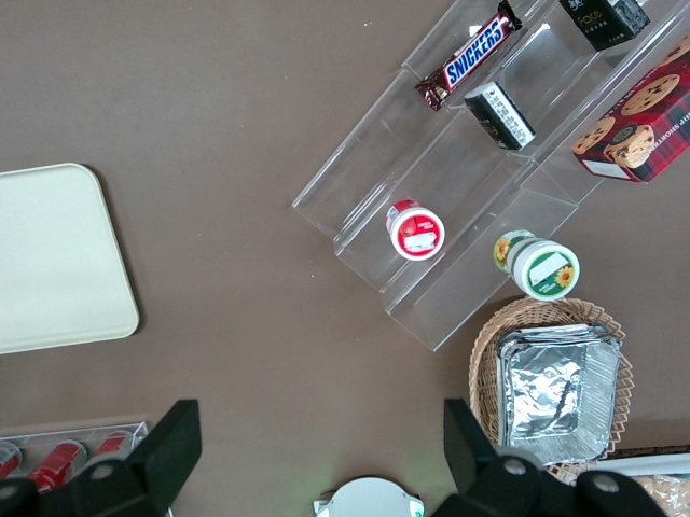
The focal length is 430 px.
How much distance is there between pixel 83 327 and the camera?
0.632 m

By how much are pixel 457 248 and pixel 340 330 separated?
0.214m

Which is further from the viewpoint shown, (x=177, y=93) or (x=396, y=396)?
(x=396, y=396)

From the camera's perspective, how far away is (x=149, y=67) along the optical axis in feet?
1.770

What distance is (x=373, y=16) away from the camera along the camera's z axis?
532 millimetres

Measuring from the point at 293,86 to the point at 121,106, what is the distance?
8.76 inches

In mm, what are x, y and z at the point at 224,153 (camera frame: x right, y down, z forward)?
(-170, -137, 573)

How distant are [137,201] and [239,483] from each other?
1.604 ft

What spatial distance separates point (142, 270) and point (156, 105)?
231mm

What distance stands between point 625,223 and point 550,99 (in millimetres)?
216

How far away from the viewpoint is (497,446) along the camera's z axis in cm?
62.8

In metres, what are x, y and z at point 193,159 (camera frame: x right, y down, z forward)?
(-0.212, -0.128, 0.574)

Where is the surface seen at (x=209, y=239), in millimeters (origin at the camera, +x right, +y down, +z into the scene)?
(-201, -22, 607)

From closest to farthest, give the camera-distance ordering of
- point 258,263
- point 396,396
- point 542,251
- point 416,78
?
point 542,251 → point 416,78 → point 258,263 → point 396,396

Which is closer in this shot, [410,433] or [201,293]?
[201,293]

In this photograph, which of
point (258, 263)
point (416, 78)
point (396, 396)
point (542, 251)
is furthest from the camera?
point (396, 396)

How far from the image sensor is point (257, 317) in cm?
64.1

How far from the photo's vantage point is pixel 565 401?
620 mm

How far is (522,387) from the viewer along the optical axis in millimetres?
610

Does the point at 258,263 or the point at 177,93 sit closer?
the point at 177,93

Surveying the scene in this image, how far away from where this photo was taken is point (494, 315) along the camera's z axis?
631mm

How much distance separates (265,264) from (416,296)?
0.221 m

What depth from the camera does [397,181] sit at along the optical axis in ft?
1.920
